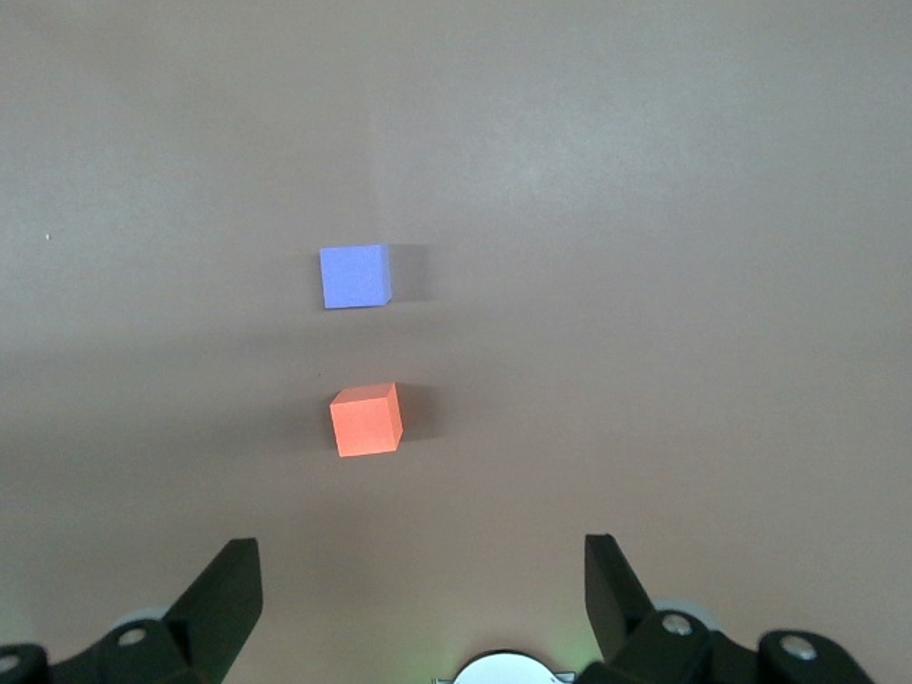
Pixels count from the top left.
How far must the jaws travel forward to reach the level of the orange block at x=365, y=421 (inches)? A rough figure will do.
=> 16 in.
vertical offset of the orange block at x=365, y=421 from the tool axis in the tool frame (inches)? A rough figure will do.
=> 3 in down.
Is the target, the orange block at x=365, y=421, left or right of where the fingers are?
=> Left.
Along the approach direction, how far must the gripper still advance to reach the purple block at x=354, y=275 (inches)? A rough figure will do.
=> 16 in.
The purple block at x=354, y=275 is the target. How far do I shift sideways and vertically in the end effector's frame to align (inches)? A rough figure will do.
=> 4 in left, 3 in up.
